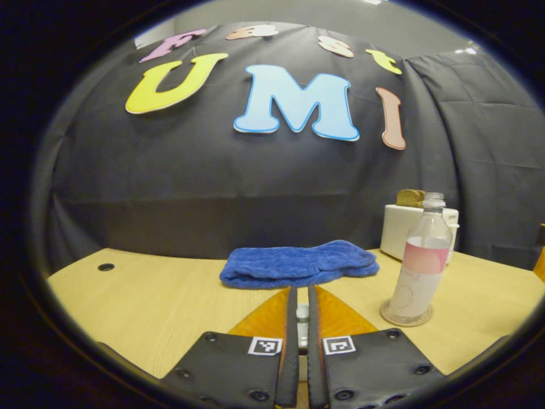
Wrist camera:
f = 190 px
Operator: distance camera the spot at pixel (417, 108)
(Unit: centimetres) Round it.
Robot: Measured from the camera, the spot at pixel (417, 108) is 51 cm away.
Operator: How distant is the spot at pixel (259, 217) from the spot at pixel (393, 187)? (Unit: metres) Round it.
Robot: The vector from the spot at pixel (393, 187) to the spot at pixel (259, 217) has a length of 0.46 m.
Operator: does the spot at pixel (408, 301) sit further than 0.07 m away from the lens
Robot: Yep.
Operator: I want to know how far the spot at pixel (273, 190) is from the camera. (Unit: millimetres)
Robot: The spot at pixel (273, 190) is at a depth of 475 mm.
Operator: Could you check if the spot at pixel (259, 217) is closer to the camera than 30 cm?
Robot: Nope.
